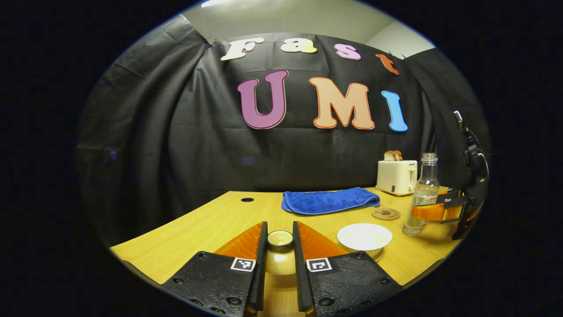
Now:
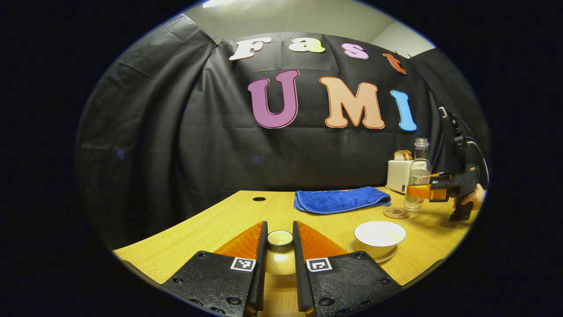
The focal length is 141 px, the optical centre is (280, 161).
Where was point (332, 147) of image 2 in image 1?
[320, 147]
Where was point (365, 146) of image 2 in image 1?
[354, 147]
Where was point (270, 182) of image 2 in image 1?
[259, 183]
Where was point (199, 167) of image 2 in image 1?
[188, 168]
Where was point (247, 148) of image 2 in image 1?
[236, 148]
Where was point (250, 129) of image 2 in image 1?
[239, 129]
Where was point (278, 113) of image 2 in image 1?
[266, 114]
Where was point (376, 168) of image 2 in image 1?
[365, 169]
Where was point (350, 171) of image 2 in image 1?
[339, 172]
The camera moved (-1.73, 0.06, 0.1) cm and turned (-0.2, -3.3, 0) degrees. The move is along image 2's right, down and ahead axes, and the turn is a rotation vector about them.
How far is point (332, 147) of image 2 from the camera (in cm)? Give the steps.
Match in image 1: (320, 147)
Lens distortion: small
Without the rotation = (320, 147) rotated by (0.2, 3.3, 0) degrees = (329, 146)
Disparity in x = 329 - 332 = -3 px, too small to triangulate
Depth ≈ 64.2 cm
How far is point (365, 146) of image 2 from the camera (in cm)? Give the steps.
Match in image 1: (354, 147)
Lens distortion: too large to triangulate
Depth ≈ 61.3 cm
